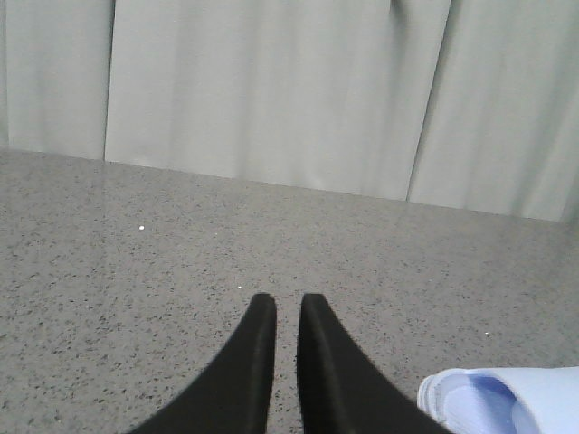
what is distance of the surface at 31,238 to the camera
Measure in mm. 386 mm
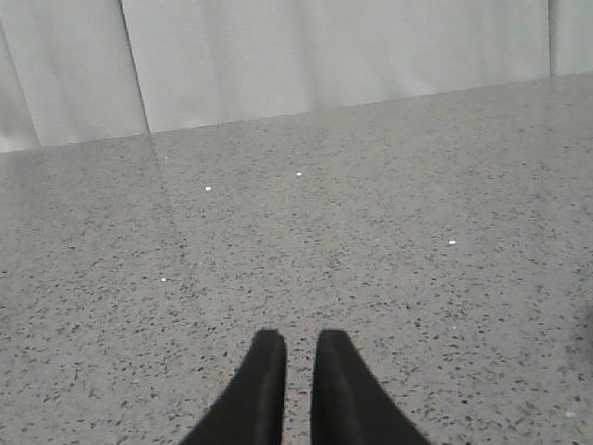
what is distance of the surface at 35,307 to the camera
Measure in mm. 324 mm
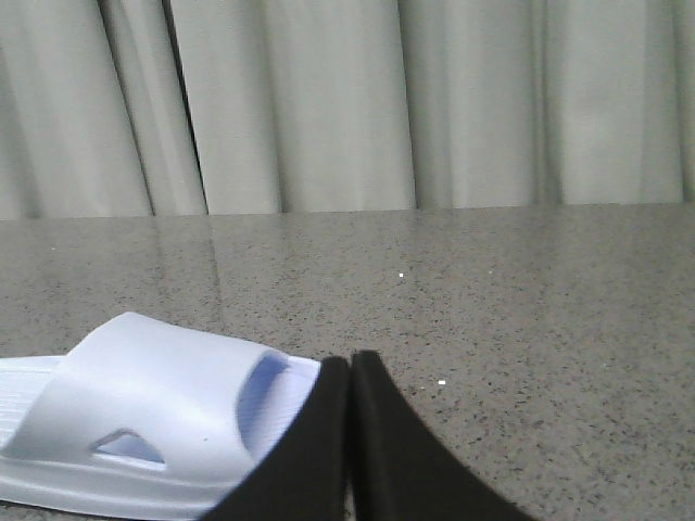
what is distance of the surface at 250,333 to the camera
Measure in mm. 365 mm
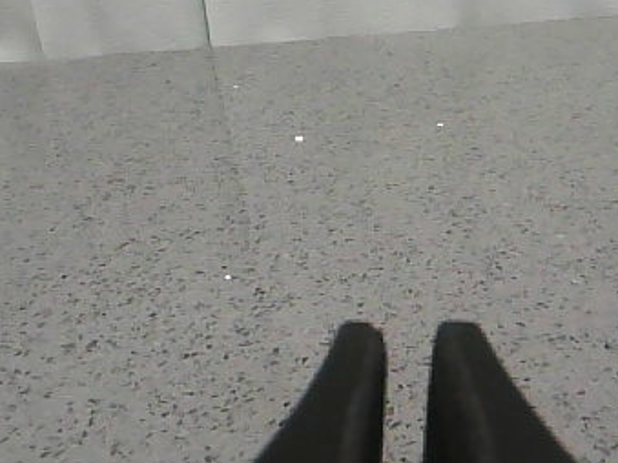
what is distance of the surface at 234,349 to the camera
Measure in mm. 301 mm
